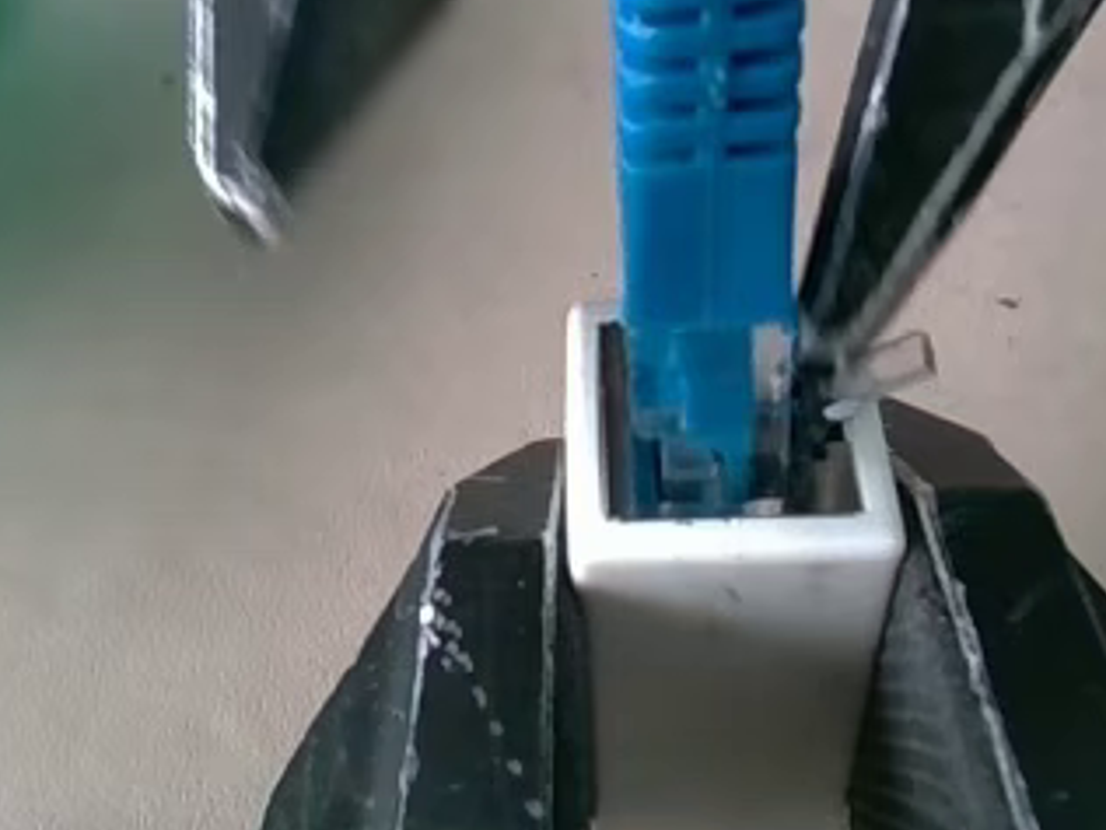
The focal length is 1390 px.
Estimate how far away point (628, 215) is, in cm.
6.9
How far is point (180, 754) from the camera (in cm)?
9.7
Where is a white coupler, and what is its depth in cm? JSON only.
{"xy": [733, 681], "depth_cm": 7.8}
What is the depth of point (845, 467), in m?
0.08
